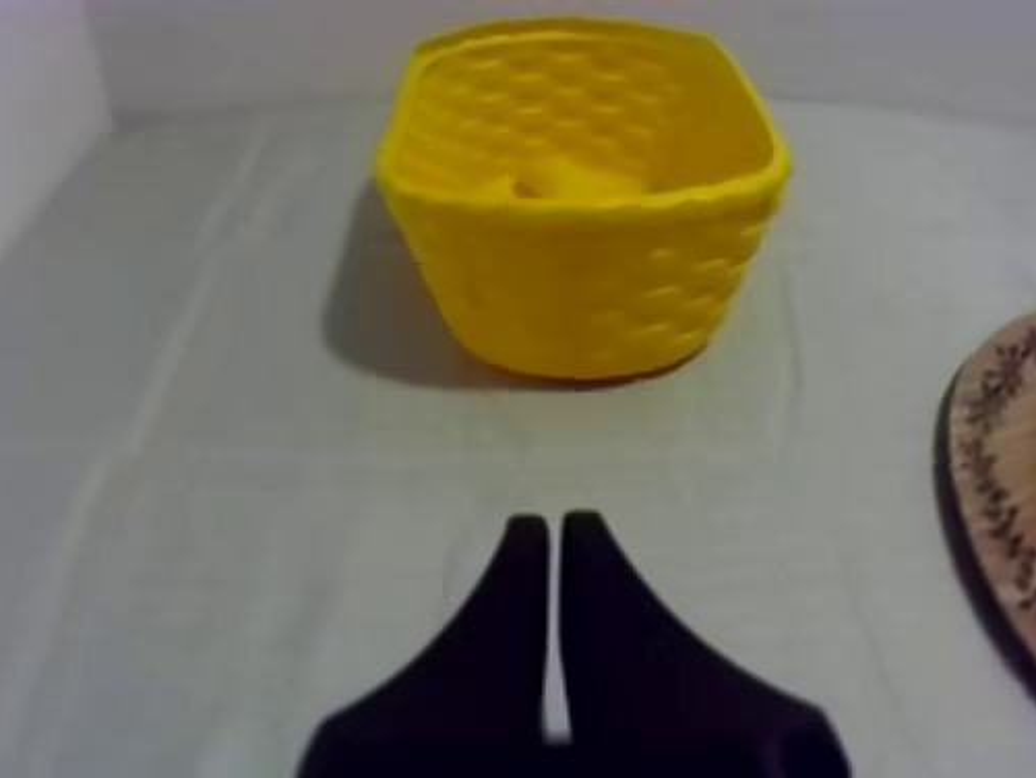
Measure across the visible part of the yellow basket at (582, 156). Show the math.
Physical span ~ 16.3 cm
Opposite edges: (387, 198), (776, 198)
Span in the image = 776 - 387 = 389 px
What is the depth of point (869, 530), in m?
0.326
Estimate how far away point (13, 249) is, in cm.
50.4
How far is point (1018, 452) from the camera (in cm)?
34.9
